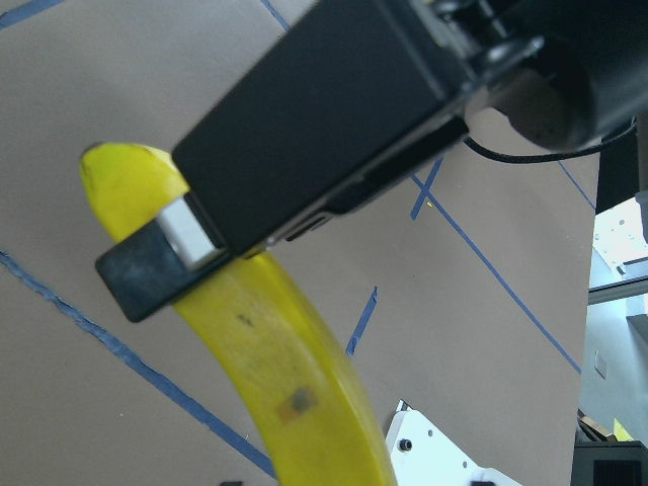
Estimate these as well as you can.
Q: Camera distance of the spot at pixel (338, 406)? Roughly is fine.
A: about 0.12 meters
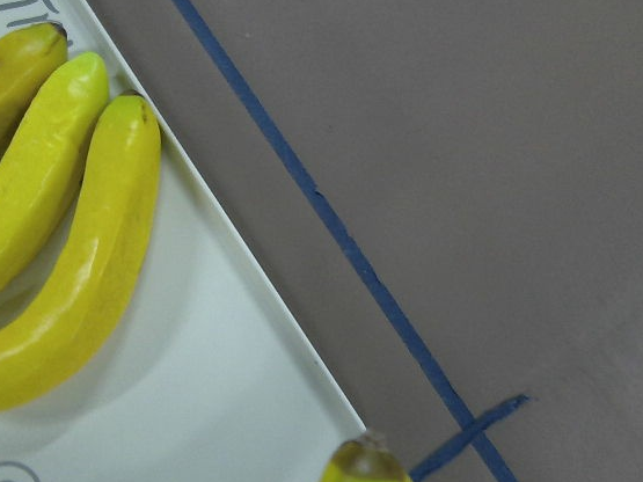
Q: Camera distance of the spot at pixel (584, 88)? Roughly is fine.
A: about 0.37 meters
